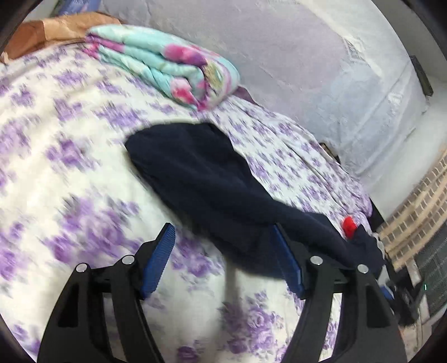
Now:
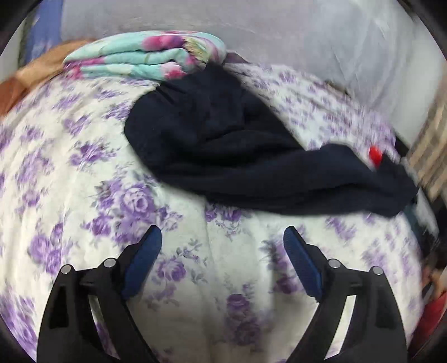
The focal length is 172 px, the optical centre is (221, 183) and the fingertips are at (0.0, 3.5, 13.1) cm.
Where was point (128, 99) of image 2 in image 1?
[128, 103]
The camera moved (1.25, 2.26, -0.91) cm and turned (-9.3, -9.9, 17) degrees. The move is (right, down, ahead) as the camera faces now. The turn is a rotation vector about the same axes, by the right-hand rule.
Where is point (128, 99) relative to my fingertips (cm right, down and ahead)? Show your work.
In image 1: (128, 103)
Lens distortion: too large to triangulate
Estimated depth ≈ 22.0 cm
Right of the camera ≈ -14.9 cm
Down from the camera ≈ -13.2 cm
Offset = (right, down, depth) - fingertips = (-14.9, -13.2, 22.0) - (0.0, 3.5, 13.1) = (-14.9, -16.7, 8.9) cm
Would the fingertips close on that exact spot? no
